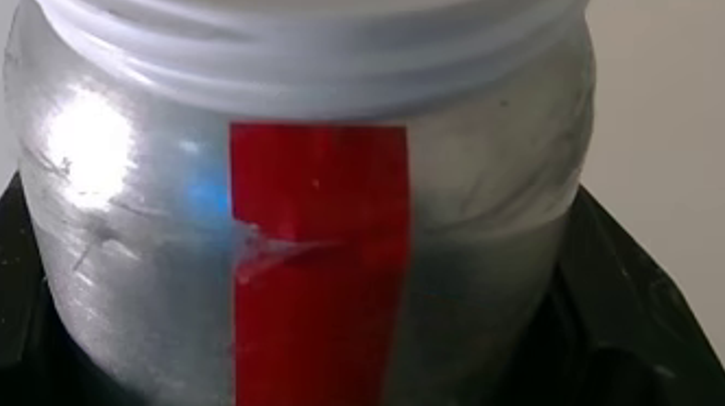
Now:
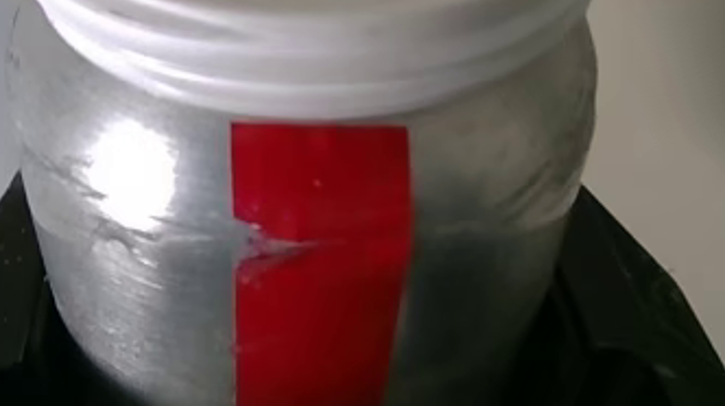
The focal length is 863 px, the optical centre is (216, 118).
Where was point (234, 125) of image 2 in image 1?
moved
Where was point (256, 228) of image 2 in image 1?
moved
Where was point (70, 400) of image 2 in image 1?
on the gripper
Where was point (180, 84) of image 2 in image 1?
moved
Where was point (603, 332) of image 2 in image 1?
on the gripper
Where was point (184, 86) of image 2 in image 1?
moved
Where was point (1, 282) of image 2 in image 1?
on the gripper
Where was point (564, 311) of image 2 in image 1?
on the gripper
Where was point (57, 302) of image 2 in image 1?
on the gripper
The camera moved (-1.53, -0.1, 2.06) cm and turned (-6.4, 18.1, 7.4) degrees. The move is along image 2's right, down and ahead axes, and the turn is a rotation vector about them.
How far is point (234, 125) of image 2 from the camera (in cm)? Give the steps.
Match in image 1: it moved, so can't triangulate
Estimated depth ≈ 6.4 cm
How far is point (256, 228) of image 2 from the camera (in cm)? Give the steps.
Match in image 1: it moved, so can't triangulate
Estimated depth ≈ 6.4 cm
